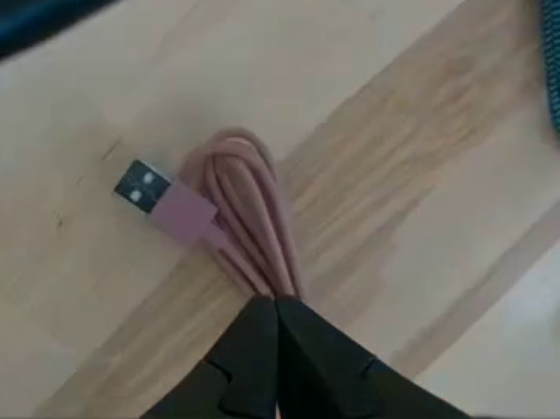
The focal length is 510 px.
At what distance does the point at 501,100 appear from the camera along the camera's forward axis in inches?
7.72

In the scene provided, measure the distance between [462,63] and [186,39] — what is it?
0.10m

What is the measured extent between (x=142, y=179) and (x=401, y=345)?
11.7 centimetres

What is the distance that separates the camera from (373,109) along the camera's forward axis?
176 millimetres

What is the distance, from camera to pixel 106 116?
0.466 ft

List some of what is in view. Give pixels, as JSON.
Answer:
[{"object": "dusty-pink USB cable", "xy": [242, 221]}]

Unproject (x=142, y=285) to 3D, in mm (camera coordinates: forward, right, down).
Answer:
(154, -43, 24)

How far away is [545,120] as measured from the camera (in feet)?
0.68

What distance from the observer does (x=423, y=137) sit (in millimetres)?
185

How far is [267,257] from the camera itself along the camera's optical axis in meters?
0.17

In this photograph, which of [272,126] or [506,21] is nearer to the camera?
[272,126]

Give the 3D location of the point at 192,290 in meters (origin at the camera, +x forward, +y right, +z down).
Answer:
(0.160, -0.028, 0.026)

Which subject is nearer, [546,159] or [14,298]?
[14,298]

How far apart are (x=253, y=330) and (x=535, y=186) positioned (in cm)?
16.6

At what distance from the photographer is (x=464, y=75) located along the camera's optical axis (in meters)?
0.19

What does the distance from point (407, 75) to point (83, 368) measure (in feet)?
0.47

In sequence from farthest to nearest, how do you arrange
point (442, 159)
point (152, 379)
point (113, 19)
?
point (442, 159) > point (152, 379) > point (113, 19)

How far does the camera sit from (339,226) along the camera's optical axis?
0.18m
